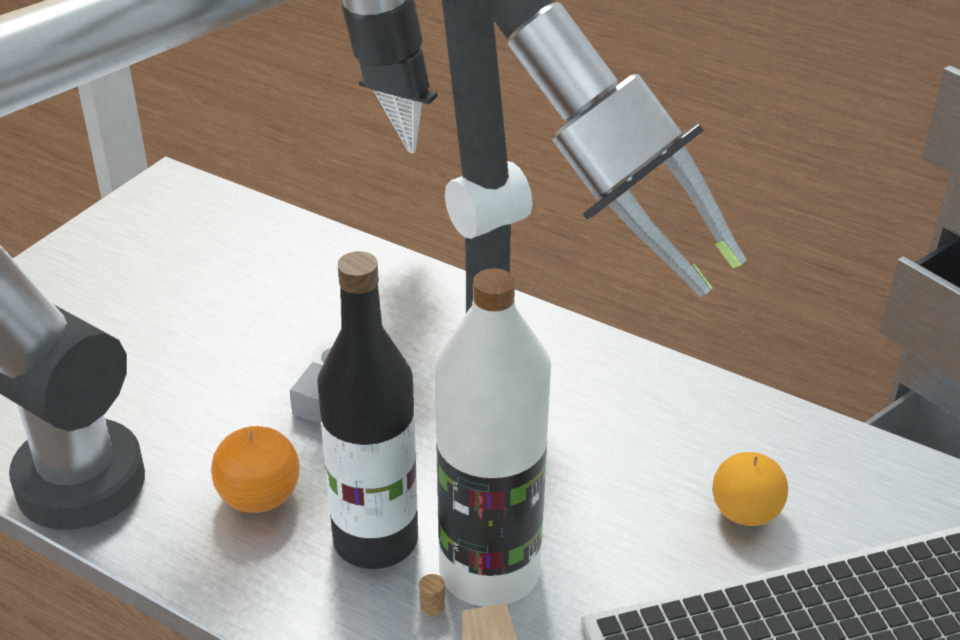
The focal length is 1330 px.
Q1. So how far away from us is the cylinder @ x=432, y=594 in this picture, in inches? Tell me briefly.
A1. It's about 42.8 inches away.

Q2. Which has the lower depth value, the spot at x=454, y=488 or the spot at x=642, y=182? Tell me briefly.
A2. The spot at x=454, y=488 is the nearer one.

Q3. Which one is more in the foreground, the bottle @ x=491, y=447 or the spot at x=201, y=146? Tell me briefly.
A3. The bottle @ x=491, y=447, it seems.

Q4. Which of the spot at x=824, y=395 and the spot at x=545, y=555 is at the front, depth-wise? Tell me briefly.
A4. The spot at x=545, y=555.

